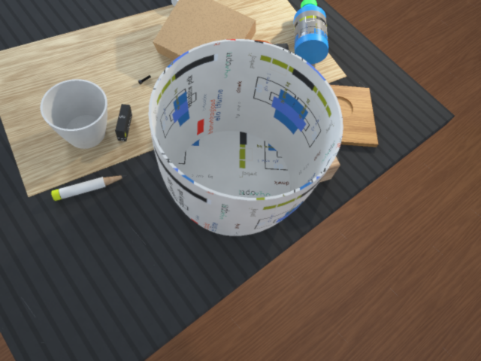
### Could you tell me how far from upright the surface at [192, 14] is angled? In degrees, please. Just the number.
72

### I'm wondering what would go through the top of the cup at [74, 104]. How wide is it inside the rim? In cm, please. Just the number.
8.3

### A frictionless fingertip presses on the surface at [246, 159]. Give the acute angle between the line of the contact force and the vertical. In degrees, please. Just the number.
0

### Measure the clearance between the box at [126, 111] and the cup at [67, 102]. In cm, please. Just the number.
1.4

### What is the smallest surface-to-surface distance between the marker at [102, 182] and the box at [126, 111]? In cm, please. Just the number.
6.1

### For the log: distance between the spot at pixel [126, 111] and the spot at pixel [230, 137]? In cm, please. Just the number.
16.3

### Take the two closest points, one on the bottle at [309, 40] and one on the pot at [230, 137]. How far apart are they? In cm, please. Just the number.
16.6

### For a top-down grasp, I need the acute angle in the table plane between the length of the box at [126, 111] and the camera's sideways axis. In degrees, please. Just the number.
87

